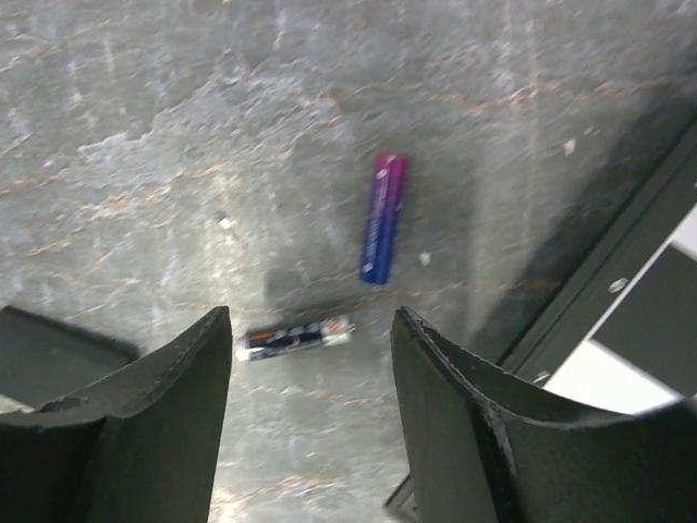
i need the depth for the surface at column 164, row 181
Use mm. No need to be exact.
167 mm
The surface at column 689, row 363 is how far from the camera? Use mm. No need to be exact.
143 mm
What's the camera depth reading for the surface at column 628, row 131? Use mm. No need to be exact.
152 mm
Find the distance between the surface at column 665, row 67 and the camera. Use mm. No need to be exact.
148 mm
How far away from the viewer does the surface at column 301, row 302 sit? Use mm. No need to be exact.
172 mm
